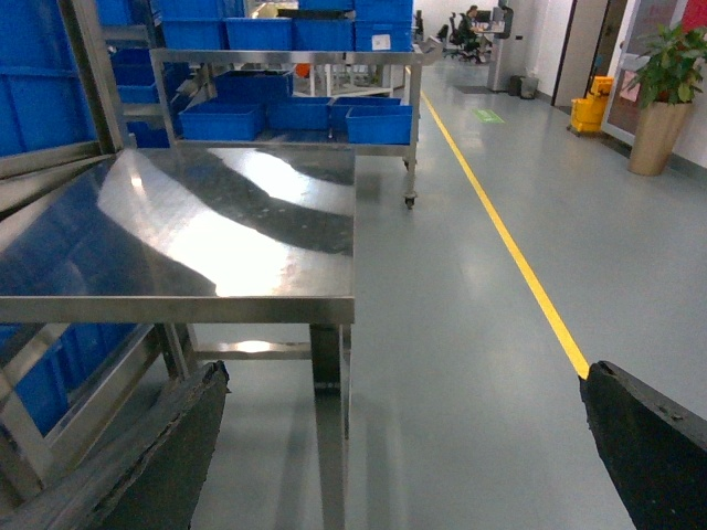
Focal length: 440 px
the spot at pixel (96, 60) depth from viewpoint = 92.1cm.
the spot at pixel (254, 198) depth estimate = 77.4cm.
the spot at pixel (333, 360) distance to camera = 55.7cm.
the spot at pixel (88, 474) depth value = 6.7cm.
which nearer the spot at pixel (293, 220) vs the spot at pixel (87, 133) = The spot at pixel (293, 220).
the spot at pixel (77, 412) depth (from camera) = 97.4cm.
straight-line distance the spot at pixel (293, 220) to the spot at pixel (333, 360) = 24.5cm.
